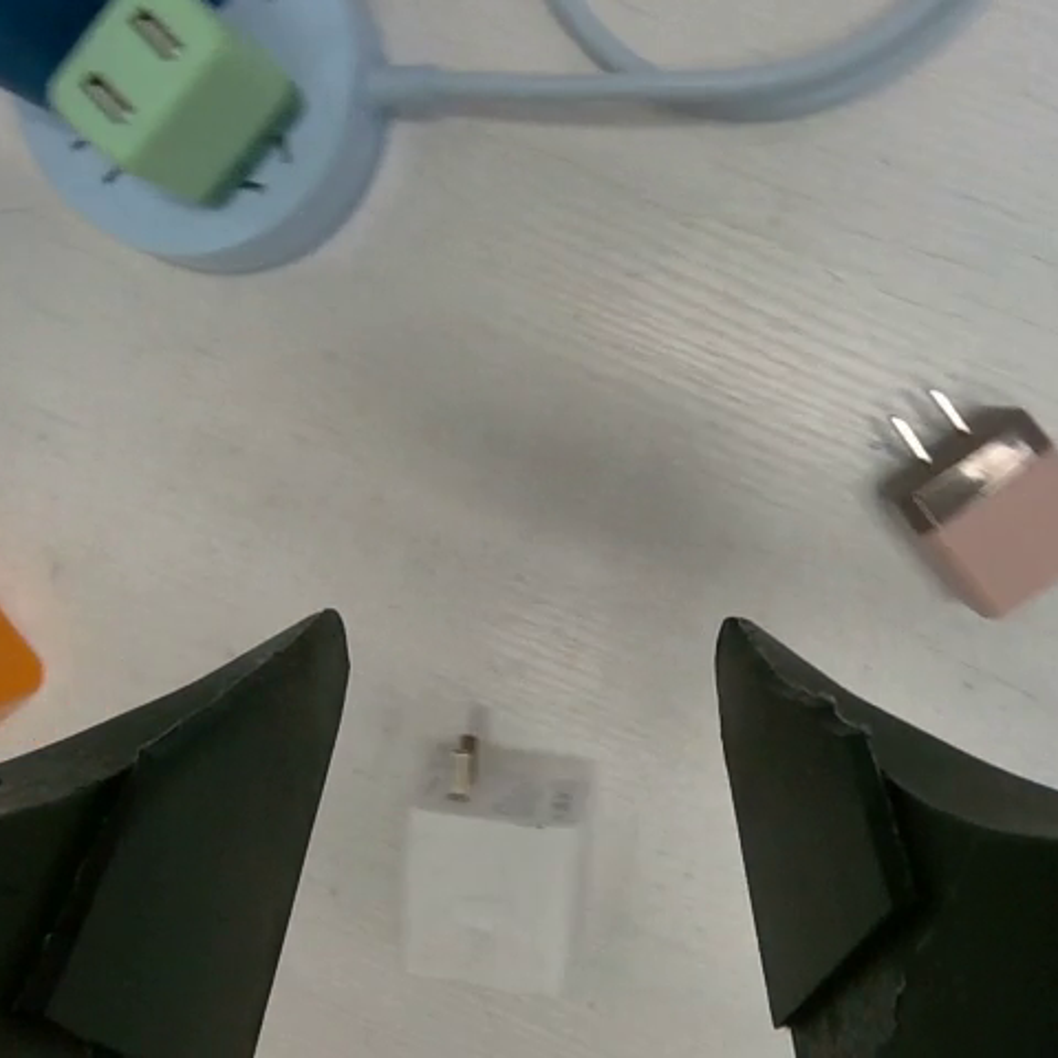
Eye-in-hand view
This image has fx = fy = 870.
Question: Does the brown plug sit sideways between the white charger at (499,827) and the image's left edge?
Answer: no

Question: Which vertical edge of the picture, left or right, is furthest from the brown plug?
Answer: left

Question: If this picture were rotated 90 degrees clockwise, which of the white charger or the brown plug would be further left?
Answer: the white charger

